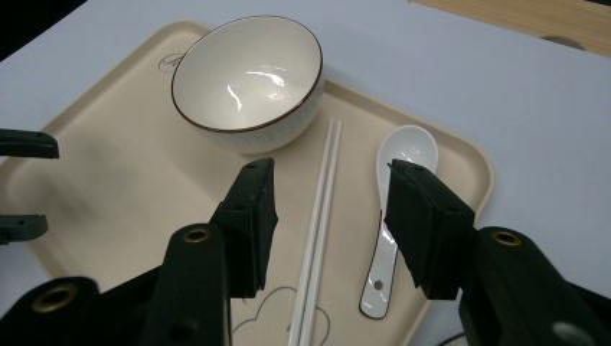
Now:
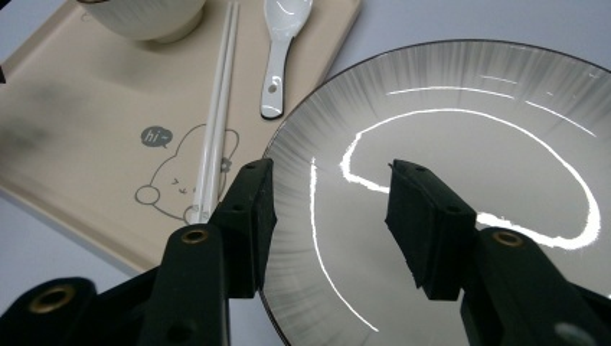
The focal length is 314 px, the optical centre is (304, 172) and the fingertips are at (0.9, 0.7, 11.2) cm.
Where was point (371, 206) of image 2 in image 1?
out of view
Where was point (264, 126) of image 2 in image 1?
[360, 321]
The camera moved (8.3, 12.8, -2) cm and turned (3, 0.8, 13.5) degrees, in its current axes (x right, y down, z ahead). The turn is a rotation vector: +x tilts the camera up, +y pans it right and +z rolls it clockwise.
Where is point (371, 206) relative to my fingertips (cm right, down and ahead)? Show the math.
Same point in image 1: out of view, so can't triangulate
Depth by eye ≈ 17.0 cm
Right of the camera = (x − centre x) × depth ÷ focal length = (371 − 304) × 17.0 ÷ 314 = 3.6 cm
Down from the camera = (y − centre y) × depth ÷ focal length = (206 − 172) × 17.0 ÷ 314 = 1.8 cm
From the fingertips = (right, down, depth) − fingertips = (3.6, 1.8, 17.0) − (0.9, 0.7, 11.2) = (2.7, 1.1, 5.8) cm
Between the fingers? no
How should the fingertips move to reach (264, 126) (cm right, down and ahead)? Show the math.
Same point in image 1: (360, 321)
Lens distortion: small
Without the rotation = (360, 321) rotated by (-3, -0.8, -13.5) degrees = (393, 324)
Disparity in y = 324 − 126 = 198 px
Pixels from centre = 324 − 172 = 152 px
Depth = (focal length × move down − pixels from centre × move ahead) ÷ disparity = (314 × 12.8 − 152 × (-2)) ÷ 198 = (4019.2 − (-304)) ÷ 198 = 4323.2 ÷ 198 = 21.8 cm
Right of the camera = (x − centre x) × depth ÷ focal length = (264 − 304) × 21.8 ÷ 314 = -2.8 cm
Down from the camera = (y − centre y) × depth ÷ focal length = (126 − 172) × 21.8 ÷ 314 = -3.2 cm
From the fingertips = (right, down, depth) − fingertips = (-2.8, -3.2, 21.8) − (0.9, 0.7, 11.2) = (-3.7, -3.9, 10.6) cm
Between the fingers? no
